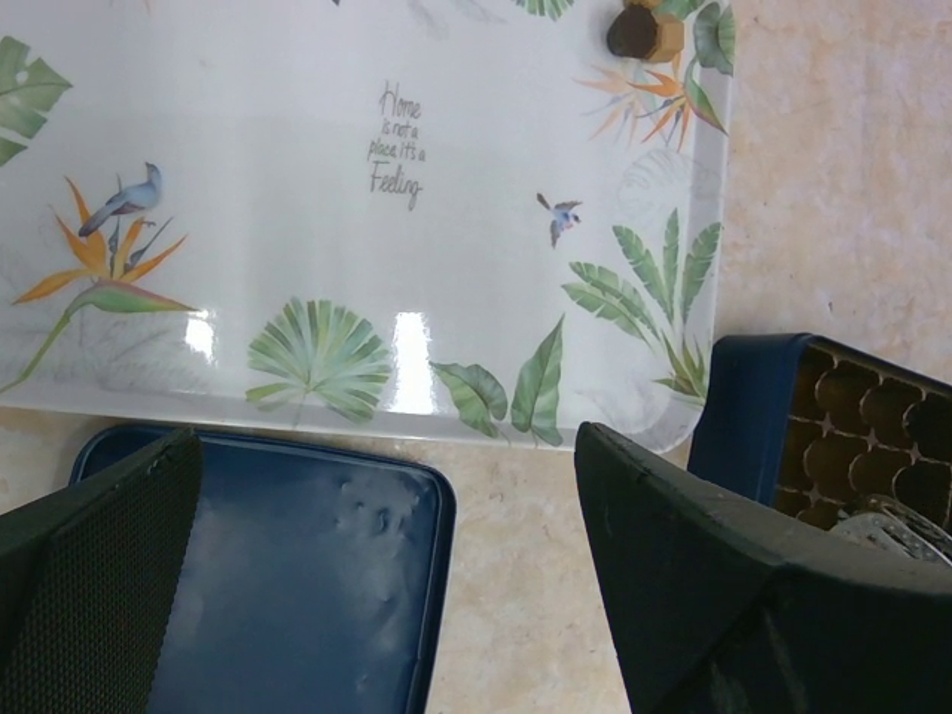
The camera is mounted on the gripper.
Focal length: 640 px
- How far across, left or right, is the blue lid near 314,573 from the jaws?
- 3.7 centimeters to the left
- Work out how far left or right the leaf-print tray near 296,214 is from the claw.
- 4.5 centimeters to the left
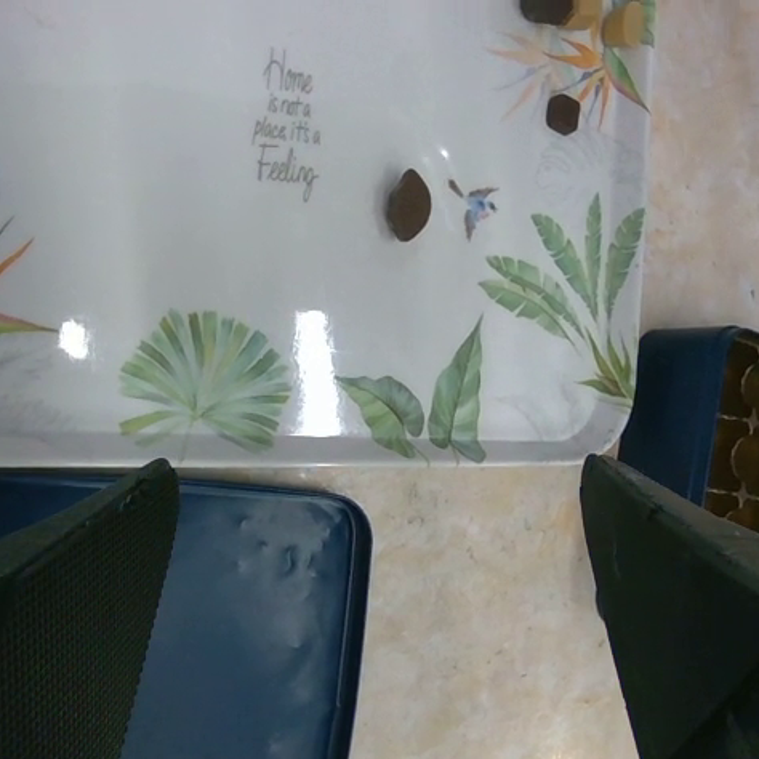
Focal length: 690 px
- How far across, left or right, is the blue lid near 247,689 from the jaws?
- 5.9 centimeters to the left
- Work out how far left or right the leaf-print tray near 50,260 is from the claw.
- 12.6 centimeters to the left
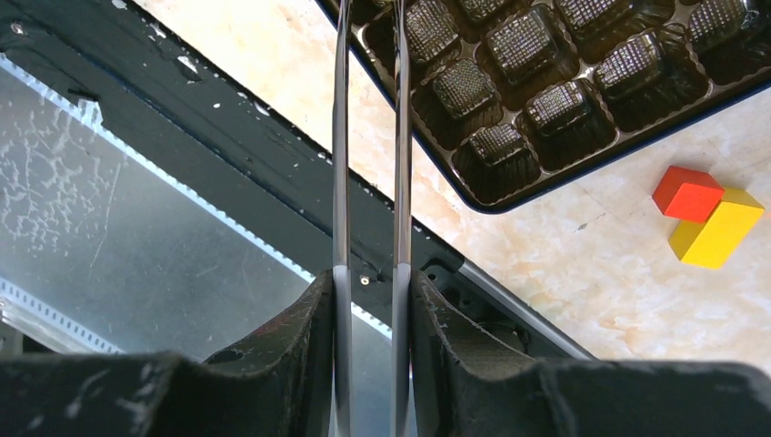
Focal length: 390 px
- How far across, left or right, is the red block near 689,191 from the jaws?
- 19.4 centimeters to the right
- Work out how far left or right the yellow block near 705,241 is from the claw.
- 21.5 centimeters to the right
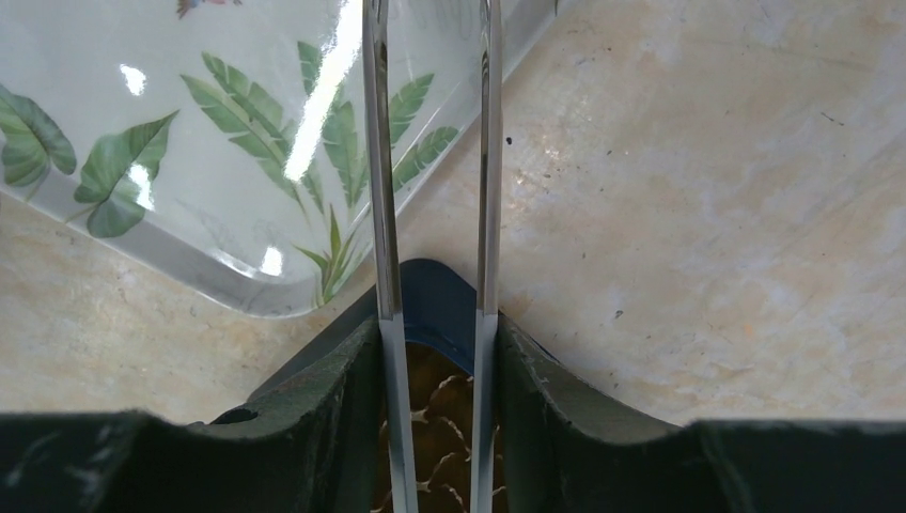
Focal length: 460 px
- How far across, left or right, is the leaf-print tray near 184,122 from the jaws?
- 11.4 centimeters to the left
